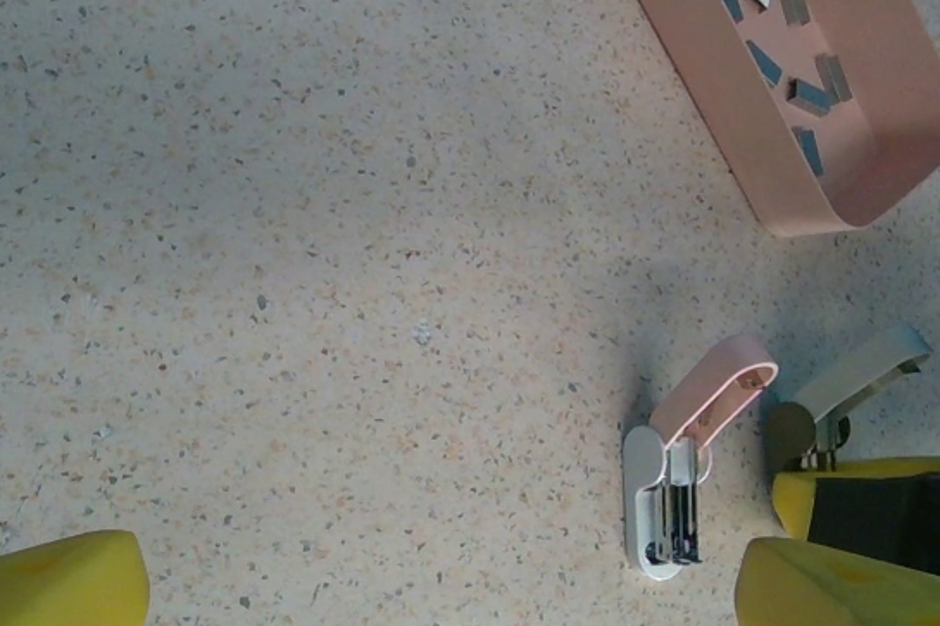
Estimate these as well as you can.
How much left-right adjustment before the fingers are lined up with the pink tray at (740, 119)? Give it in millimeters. The arm's lateral step to align the jaws with the pink tray at (740, 119) is 144 millimeters right.
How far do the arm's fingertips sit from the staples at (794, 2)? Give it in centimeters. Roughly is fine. From the fingertips, the distance to the staples at (794, 2) comes to 41 centimeters.
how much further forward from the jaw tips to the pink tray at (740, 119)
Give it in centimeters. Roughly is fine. The pink tray at (740, 119) lies ahead of the gripper tips, along the gripper axis, by 27 centimeters.
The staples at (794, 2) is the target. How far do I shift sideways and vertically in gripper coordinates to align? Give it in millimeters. To center the staples at (794, 2) on the tool axis, the gripper moves 198 millimeters right and 65 millimeters up.
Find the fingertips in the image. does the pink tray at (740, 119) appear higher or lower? The pink tray at (740, 119) is higher in the image.
